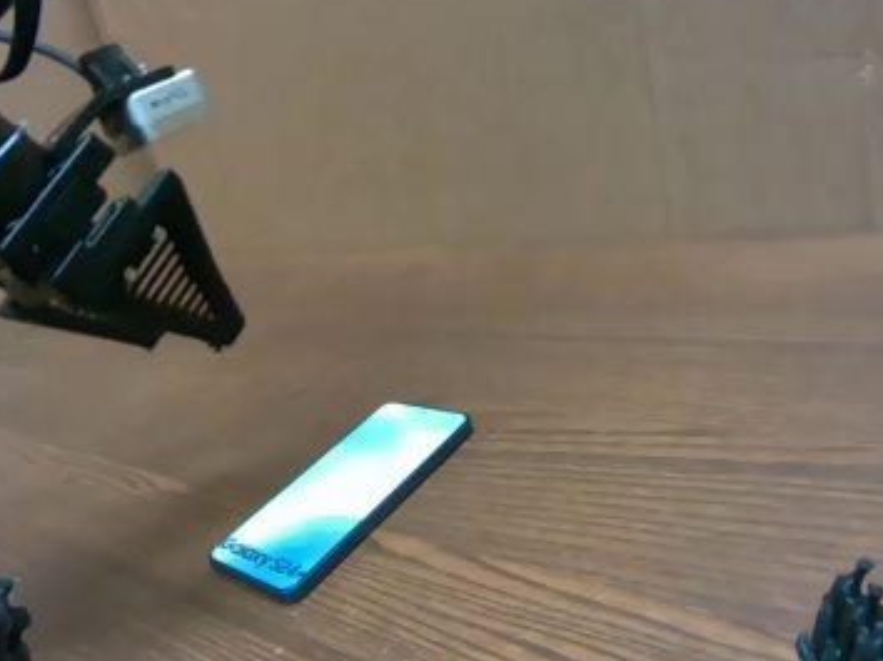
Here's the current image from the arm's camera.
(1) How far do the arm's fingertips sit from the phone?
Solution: 13.9in
